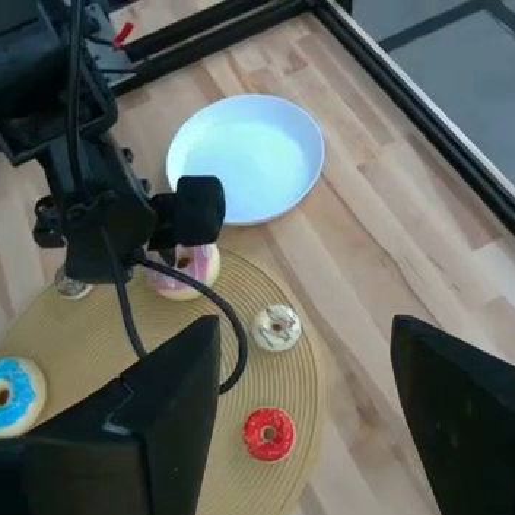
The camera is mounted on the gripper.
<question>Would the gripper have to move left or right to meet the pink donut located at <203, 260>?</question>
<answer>left</answer>
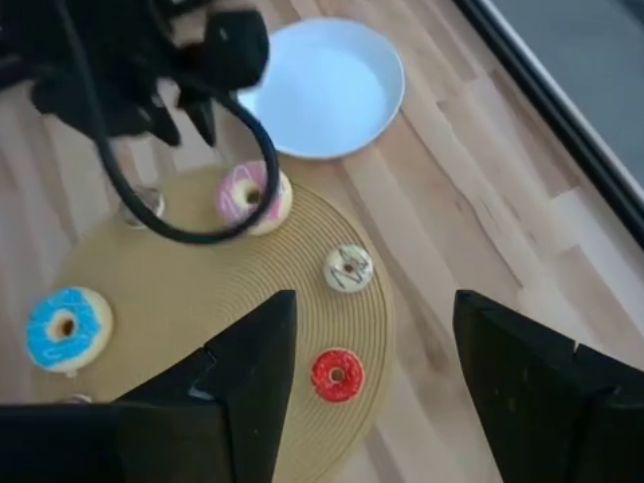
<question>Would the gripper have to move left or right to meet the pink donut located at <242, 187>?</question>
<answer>left</answer>
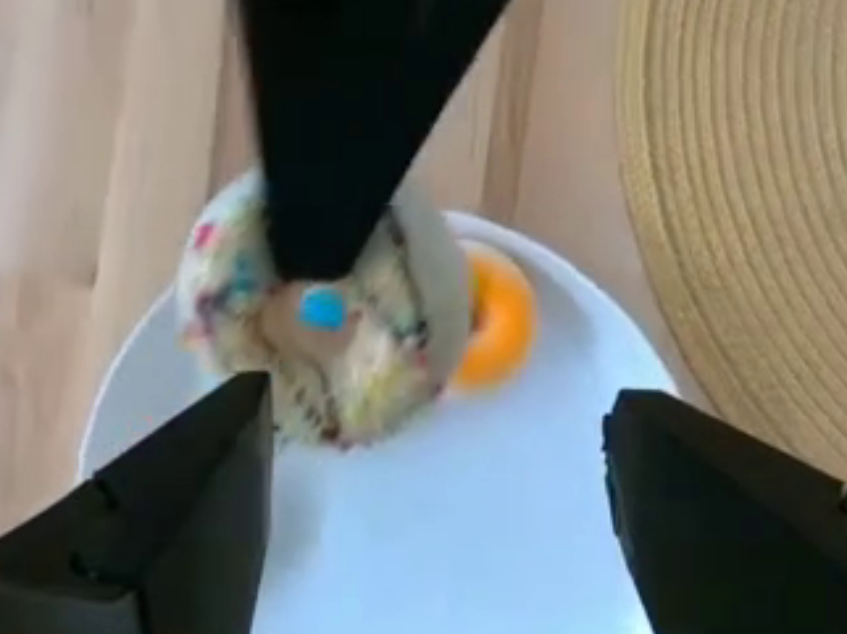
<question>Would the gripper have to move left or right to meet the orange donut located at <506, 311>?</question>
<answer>right</answer>
